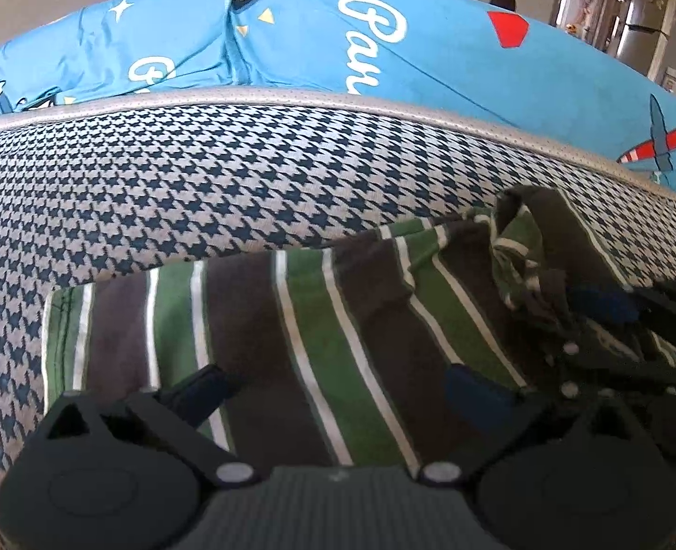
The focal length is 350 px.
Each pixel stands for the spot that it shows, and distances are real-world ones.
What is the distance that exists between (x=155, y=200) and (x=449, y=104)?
351 millimetres

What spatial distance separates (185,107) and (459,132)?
33.1 cm

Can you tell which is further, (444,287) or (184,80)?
(184,80)

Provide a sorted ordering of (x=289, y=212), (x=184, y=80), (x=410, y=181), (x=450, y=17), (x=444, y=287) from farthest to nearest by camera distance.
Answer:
(x=184, y=80)
(x=450, y=17)
(x=410, y=181)
(x=289, y=212)
(x=444, y=287)

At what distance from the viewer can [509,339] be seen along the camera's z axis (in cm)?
18.4

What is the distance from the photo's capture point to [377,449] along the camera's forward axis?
14.2 centimetres

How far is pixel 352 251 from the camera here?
21.7 centimetres

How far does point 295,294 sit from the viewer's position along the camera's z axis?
19.5 centimetres

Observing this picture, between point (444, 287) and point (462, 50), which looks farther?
point (462, 50)

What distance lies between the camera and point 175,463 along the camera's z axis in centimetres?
5.7

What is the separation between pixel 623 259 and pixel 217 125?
0.430 metres

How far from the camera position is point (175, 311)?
0.566 feet

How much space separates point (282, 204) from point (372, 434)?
176 millimetres

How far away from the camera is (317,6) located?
0.334 m

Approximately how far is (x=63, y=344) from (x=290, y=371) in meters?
0.132

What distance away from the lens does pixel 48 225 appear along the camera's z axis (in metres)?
0.233

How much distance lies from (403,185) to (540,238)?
4.98 inches

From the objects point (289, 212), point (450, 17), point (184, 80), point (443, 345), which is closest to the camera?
point (443, 345)

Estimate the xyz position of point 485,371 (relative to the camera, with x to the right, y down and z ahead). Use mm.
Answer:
(80, 51, 172)

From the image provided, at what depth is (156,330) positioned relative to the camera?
6.46 inches

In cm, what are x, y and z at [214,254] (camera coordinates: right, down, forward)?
(-8.1, -1.4, 22.1)

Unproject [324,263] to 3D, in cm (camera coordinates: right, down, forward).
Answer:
(-0.8, -0.7, 21.0)

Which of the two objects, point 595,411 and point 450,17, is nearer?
point 595,411
